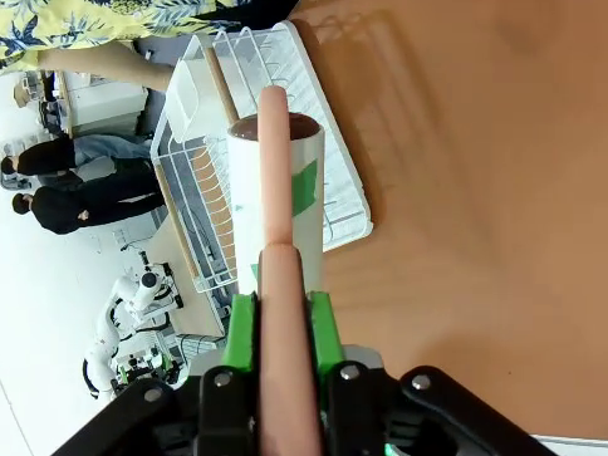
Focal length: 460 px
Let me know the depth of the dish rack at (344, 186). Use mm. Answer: 598
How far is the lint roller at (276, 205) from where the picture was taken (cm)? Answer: 16.7
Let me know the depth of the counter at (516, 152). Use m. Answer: 0.366
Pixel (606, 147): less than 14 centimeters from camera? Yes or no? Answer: No.
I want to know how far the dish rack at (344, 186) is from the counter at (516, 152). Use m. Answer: 0.267
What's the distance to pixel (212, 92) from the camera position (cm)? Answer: 55.7
